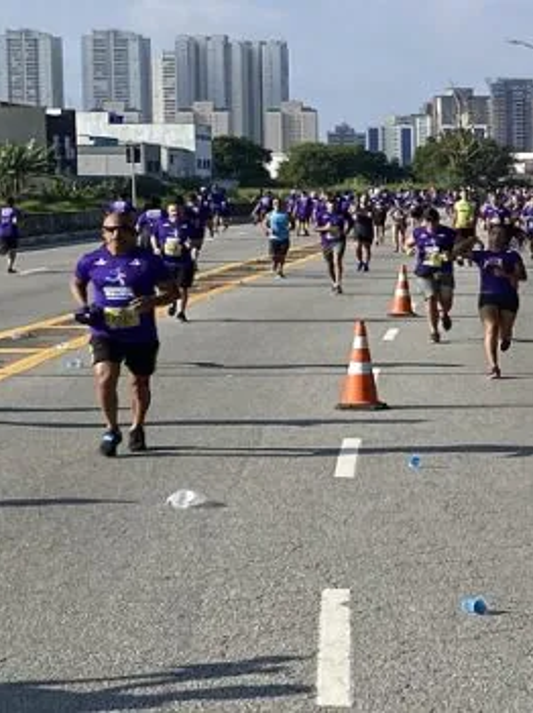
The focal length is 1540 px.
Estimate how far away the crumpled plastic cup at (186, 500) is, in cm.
906.2
